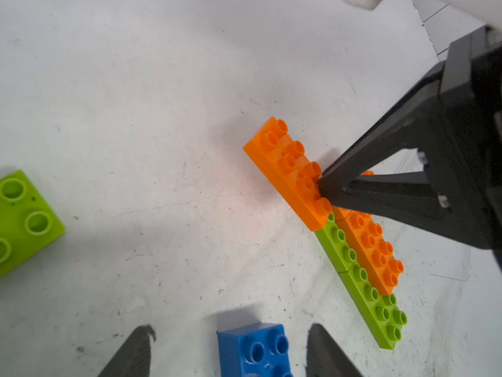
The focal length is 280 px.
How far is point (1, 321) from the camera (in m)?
0.108
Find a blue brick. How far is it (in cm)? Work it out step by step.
Position in the image: (253, 347)
Opposite edges: (221, 373), (289, 363)
Span in the image = sqrt((289 - 221)^2 + (373 - 363)^2) = 69 px
Physical span ≈ 3.5 cm
Depth = focal length * physical span / span in the image = 280 * 3.5 / 69 = 14.2 cm
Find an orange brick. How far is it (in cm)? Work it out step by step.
Position in the image: (275, 152)
Opposite edges: (259, 130), (328, 214)
Span in the image = sqrt((328 - 259)^2 + (214 - 130)^2) = 109 px
Physical span ≈ 6.0 cm
Depth = focal length * physical span / span in the image = 280 * 6.0 / 109 = 15.4 cm
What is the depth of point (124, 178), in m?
0.151
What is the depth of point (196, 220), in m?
0.165
